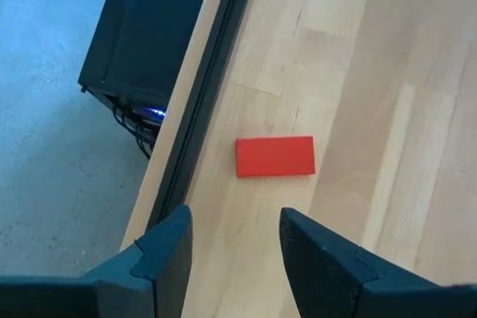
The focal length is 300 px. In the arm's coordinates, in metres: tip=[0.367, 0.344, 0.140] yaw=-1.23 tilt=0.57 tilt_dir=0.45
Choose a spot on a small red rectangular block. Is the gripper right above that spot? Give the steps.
Small red rectangular block: pixel (274, 156)
Where the gripper would land: (235, 228)
Error right in the image ≈ 0.031 m
Error up in the image ≈ 0.056 m
Image right, in the arm's axes = (cos(yaw), sin(yaw)) = (cos(-1.23), sin(-1.23)) = (0.334, -0.942)
Image up, in the arm's axes = (-sin(yaw), cos(yaw)) = (0.942, 0.334)
Move = error right × image right + error up × image up = 0.031 × (0.334, -0.942) + 0.056 × (0.942, 0.334) = (0.063, -0.010) m
Target = tip + move = (0.367, 0.344) + (0.063, -0.010) = (0.430, 0.334) m
Length of the move = √(0.063² + (-0.010)²) = 0.064 m
Lined up (within 0.02 m)? 0.064 ≥ 0.02, so no
